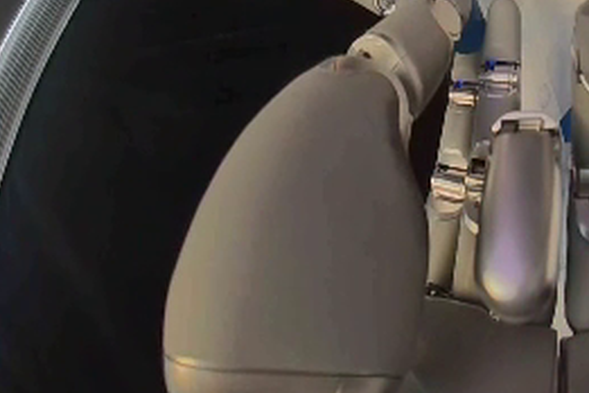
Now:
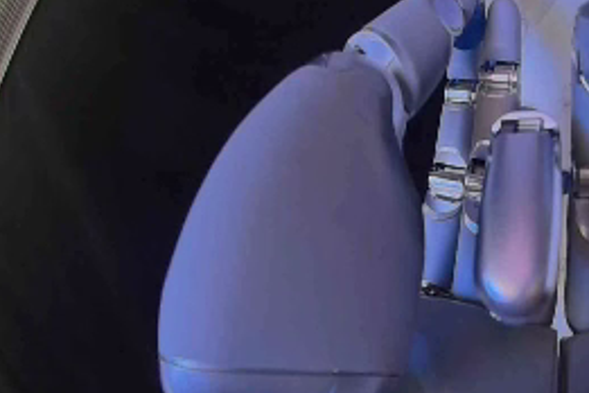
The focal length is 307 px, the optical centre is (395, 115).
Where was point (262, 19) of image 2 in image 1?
[248, 90]
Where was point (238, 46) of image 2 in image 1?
[227, 120]
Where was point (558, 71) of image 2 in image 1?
[529, 77]
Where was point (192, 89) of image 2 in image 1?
[187, 169]
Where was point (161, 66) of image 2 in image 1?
[154, 151]
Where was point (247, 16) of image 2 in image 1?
[233, 90]
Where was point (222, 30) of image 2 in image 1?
[210, 107]
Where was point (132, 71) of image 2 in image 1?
[126, 159]
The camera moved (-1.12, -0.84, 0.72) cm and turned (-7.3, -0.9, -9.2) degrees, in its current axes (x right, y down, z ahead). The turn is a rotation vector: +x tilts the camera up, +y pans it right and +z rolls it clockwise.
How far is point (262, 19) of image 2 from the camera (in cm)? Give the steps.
Match in image 1: (248, 90)
Lens distortion: too large to triangulate
Estimated depth ~ 74.9 cm
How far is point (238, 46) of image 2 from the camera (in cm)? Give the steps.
Match in image 1: (227, 120)
Lens distortion: too large to triangulate
Estimated depth ~ 72.6 cm
